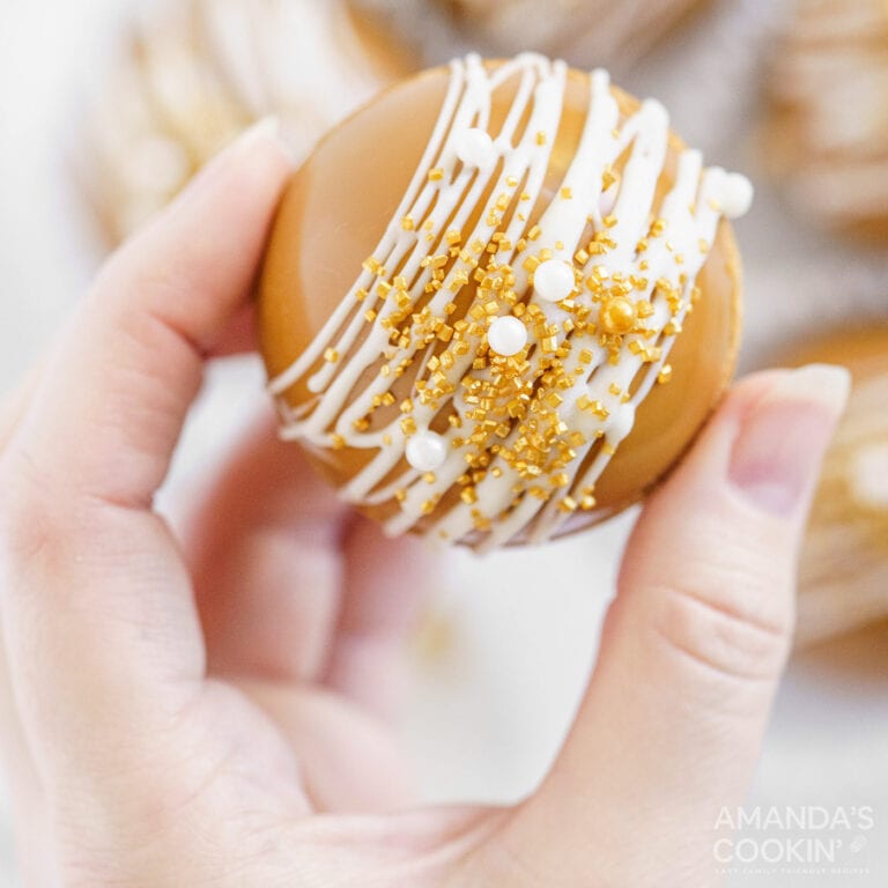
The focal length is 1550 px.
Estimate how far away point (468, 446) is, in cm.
18.3
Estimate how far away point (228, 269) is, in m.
0.201
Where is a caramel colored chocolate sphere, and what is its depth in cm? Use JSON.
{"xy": [510, 276], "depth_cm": 17.5}
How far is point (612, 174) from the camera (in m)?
0.181
